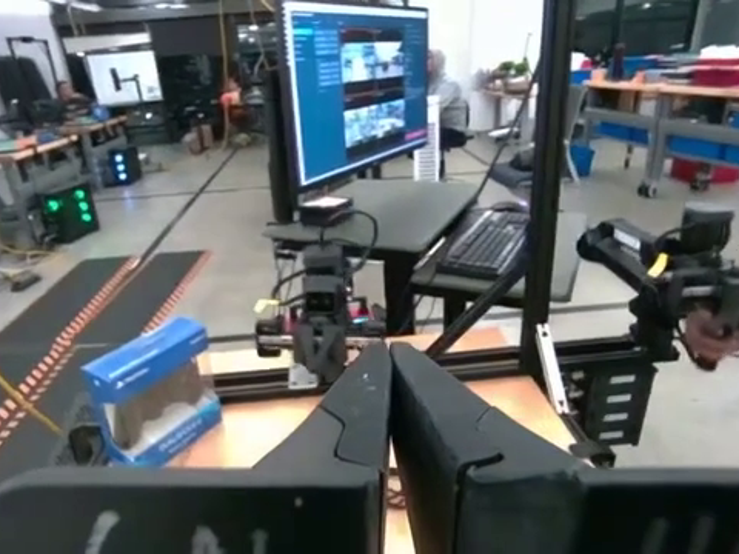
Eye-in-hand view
### How far is the spot at pixel (162, 190) from where the picture was taken (centimetres)? Reply in plain English.
564 centimetres.

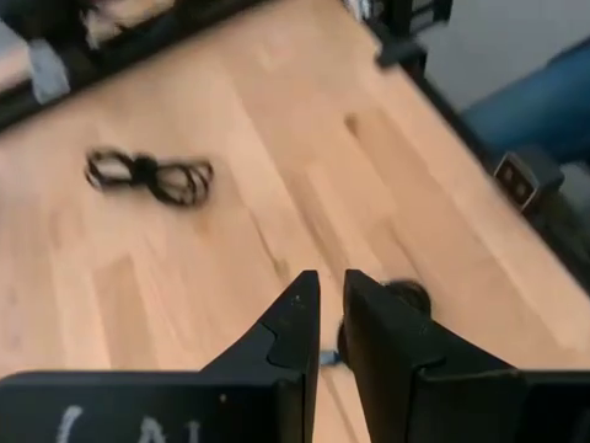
### How far is the spot at pixel (149, 52) from where the picture was taken (centimetres)? Reply in plain English.
57 centimetres.

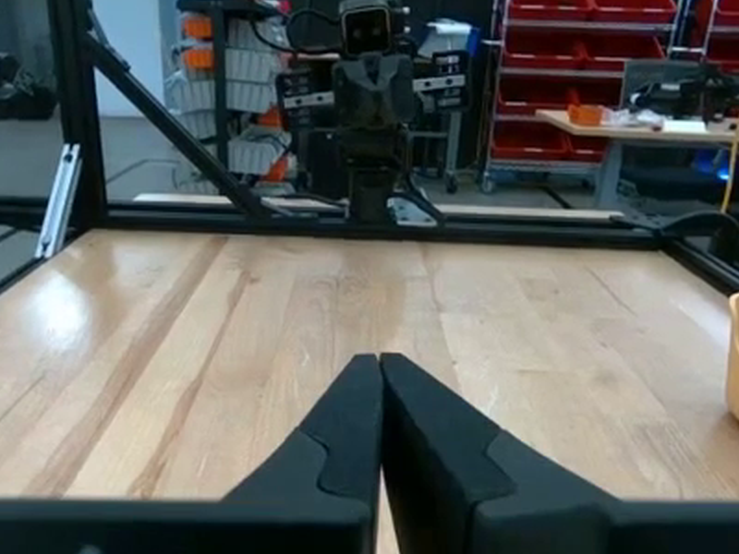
### How far is the spot at pixel (17, 229) from where the picture was taken (centimetres)? Reply in plain English.
74 centimetres.

